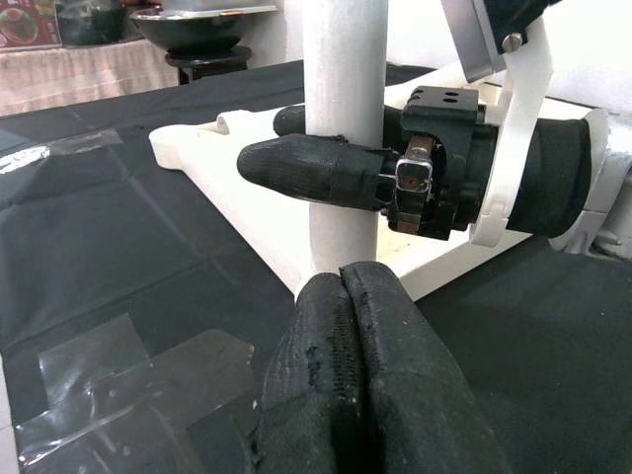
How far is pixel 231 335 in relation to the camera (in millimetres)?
268

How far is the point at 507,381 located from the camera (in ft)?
0.808

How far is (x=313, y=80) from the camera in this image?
0.544 ft

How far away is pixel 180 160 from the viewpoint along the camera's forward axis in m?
0.457

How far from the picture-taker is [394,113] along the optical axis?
0.184 metres

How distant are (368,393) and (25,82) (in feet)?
4.808

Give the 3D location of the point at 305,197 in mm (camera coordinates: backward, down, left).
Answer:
(-168, -17, 7)

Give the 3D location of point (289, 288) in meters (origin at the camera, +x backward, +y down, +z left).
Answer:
(-0.305, 0.037, 0.025)

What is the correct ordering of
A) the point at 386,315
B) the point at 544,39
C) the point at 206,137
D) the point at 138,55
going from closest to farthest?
the point at 386,315 → the point at 544,39 → the point at 206,137 → the point at 138,55

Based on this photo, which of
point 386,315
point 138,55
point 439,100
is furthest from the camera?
point 138,55

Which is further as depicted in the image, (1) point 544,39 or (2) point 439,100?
(2) point 439,100

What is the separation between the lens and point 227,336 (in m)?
0.268

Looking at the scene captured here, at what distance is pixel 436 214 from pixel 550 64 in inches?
2.52

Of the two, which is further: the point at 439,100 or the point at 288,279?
the point at 288,279

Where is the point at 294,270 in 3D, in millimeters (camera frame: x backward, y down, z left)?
(-288, 22, 20)

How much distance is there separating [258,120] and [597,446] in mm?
417

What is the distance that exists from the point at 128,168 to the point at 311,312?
46.5 centimetres

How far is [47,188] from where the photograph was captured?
0.431m

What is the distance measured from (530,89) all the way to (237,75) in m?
0.793

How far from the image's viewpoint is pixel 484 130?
0.519ft

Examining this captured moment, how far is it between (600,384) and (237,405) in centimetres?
21.9

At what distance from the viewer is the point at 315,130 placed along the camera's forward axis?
0.570 feet

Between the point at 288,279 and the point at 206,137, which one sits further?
the point at 206,137
